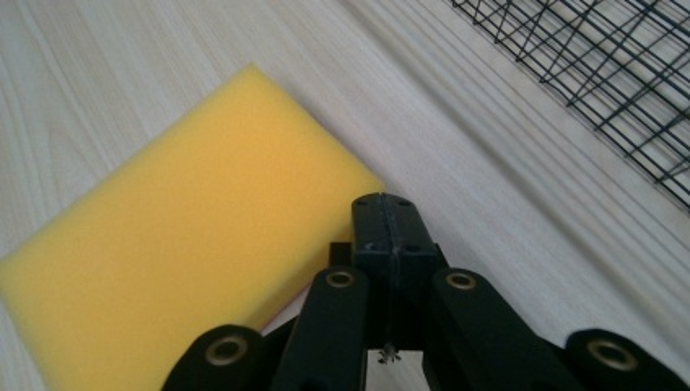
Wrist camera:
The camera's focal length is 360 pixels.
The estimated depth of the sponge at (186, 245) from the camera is 10.9 centimeters.
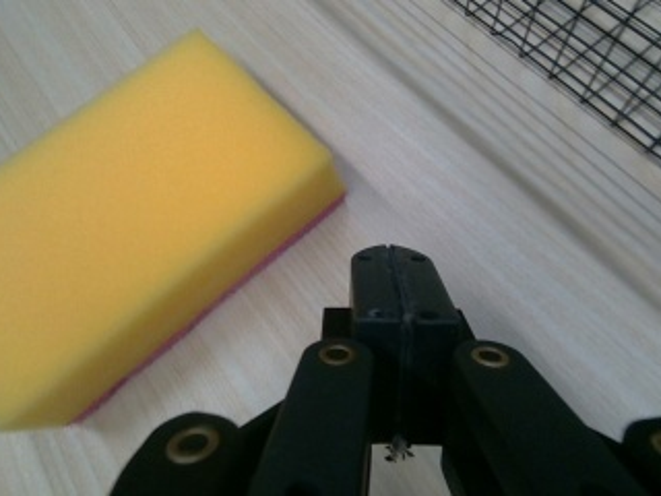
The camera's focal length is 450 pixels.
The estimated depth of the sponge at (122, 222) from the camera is 12.6 centimeters.
